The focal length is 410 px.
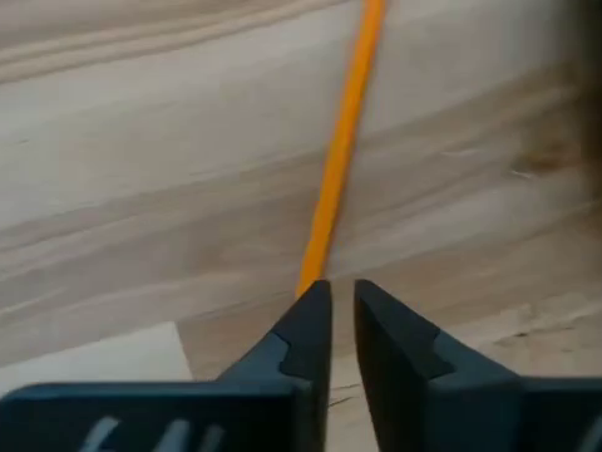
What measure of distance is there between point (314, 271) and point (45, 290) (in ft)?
0.356

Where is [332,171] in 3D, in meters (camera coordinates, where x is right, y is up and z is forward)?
(0.013, 0.021, 0.159)

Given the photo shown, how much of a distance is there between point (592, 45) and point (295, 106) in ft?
0.392

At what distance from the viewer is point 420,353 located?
0.066 metres

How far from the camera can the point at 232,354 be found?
0.546 ft

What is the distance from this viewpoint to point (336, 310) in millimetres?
165

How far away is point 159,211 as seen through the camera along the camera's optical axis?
0.528 feet

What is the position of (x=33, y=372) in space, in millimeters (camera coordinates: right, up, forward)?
(-110, -60, 167)

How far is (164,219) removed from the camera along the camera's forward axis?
0.529 ft

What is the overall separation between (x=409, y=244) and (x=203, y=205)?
8.4 centimetres

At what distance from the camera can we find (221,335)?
0.166m

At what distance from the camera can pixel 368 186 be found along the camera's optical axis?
0.161 metres

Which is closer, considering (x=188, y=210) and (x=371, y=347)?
(x=371, y=347)

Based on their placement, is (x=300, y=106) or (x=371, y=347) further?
(x=300, y=106)

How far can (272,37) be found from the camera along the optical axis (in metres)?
0.155

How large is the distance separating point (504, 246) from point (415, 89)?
0.239ft
